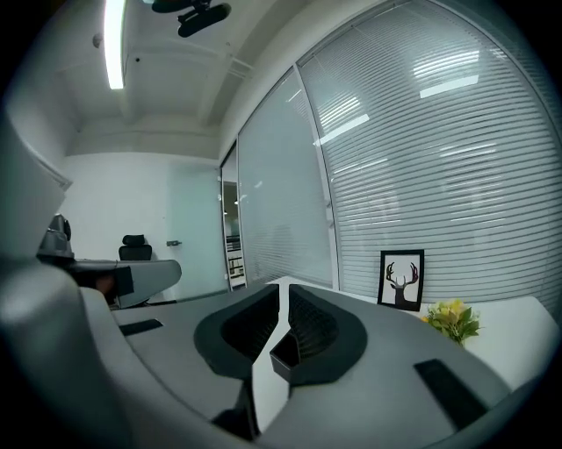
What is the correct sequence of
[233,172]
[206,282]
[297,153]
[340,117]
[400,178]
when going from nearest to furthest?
1. [400,178]
2. [340,117]
3. [297,153]
4. [206,282]
5. [233,172]

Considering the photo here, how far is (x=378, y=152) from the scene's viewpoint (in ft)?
1.395

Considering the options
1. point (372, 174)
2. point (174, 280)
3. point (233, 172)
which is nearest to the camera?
point (174, 280)

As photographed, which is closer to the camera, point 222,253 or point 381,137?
point 381,137

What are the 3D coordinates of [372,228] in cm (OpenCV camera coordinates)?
(35.8, 2.8, 46.8)

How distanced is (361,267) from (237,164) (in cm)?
159.5

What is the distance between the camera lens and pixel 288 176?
821mm

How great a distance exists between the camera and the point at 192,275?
179.1 cm

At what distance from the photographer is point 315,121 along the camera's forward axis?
62.3 centimetres

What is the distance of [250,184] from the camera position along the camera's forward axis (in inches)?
48.25

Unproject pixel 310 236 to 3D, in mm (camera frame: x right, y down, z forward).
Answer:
(151, 81, 708)

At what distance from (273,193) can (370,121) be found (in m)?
0.721

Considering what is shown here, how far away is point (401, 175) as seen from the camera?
371 mm

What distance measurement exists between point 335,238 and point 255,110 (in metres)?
1.469

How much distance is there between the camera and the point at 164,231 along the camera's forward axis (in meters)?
1.611

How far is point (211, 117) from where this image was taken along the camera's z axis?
2099 mm

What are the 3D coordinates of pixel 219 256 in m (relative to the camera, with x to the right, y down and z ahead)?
(-1.081, 0.605, 2.121)

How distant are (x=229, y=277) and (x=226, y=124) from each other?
272.6 cm

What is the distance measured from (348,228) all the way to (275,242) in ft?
1.805

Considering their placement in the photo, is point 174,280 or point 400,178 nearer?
point 174,280

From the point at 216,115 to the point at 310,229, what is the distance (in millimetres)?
3002

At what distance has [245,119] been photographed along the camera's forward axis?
129.2cm

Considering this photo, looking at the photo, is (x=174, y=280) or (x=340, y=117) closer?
(x=174, y=280)
